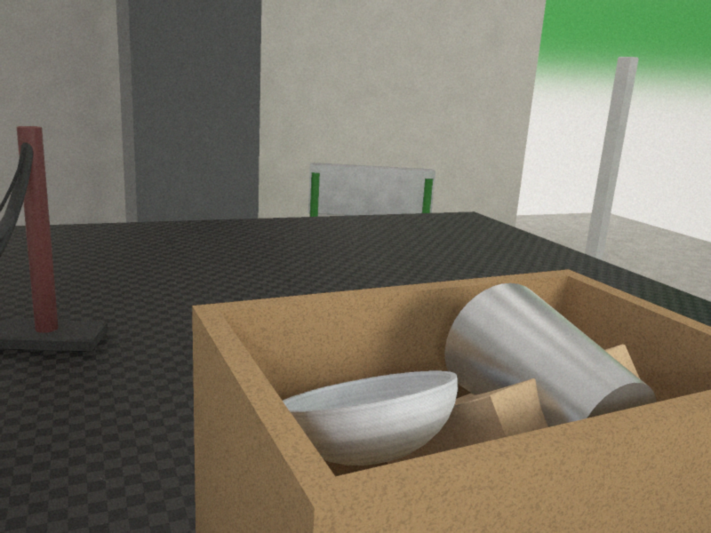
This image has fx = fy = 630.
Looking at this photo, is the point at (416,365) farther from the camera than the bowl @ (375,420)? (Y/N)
Y

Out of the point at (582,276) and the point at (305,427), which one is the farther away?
Given the point at (582,276) and the point at (305,427), the farther one from the lens is the point at (582,276).

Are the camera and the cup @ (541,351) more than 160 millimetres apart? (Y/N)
Y

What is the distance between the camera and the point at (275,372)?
The depth of the point at (275,372) is 406 millimetres.

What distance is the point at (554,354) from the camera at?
The camera depth at the point at (554,354) is 342 millimetres.

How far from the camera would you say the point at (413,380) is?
The point at (413,380) sits 384 millimetres from the camera.

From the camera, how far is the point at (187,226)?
The camera depth at the point at (187,226) is 1275 millimetres.

